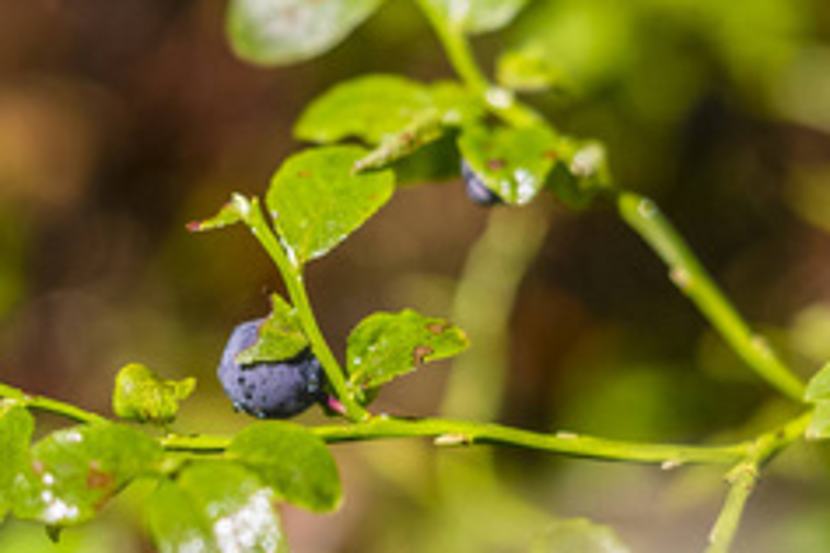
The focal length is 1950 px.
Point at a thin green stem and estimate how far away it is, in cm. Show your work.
Pixel: (302, 309)
Opposite edges: (250, 204), (358, 418)
Apparent size = sqrt((358 - 250)**2 + (418 - 204)**2) = 240 px
Real size ~ 1.5 cm
Depth = focal length * real size / apparent size = 1950 * 1.5 / 240 = 12.2 cm
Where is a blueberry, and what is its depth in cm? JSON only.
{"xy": [271, 379], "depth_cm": 12.4}
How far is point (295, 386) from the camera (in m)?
0.124
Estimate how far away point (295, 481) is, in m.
0.114
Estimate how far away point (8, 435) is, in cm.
11.9
